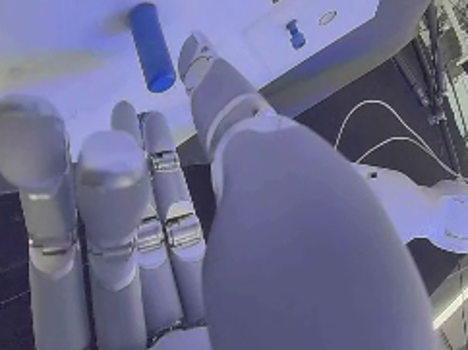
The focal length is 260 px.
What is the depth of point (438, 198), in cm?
39.9
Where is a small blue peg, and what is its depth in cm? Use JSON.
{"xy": [149, 45], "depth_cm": 12.7}
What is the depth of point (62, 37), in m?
0.12
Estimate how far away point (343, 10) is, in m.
0.26
